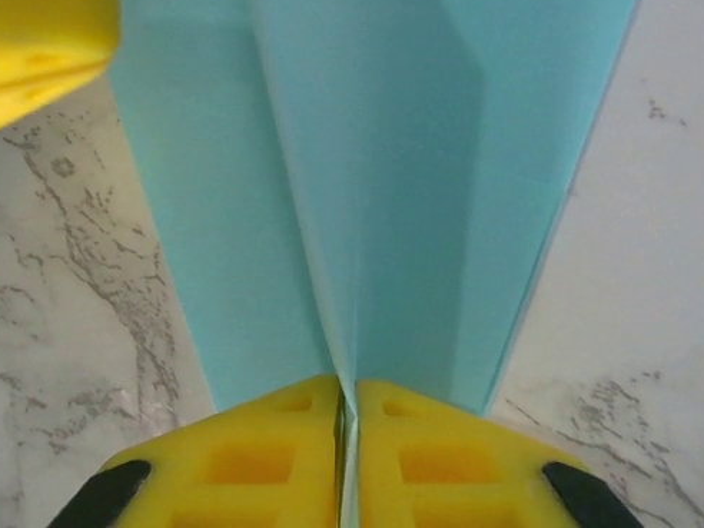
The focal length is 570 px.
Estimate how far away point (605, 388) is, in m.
0.09
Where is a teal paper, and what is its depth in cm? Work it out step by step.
Position in the image: (377, 27)
Edges: (124, 118), (590, 126)
Span in the image = √((590 − 124)² + (126 − 118)²) = 466 px
True span ≈ 8.9 cm
Distance from the camera = focal length × true span ÷ span in the image = 570 × 8.9 ÷ 466 = 10.9 cm
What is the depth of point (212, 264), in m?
0.11
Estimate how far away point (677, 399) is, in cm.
8.5
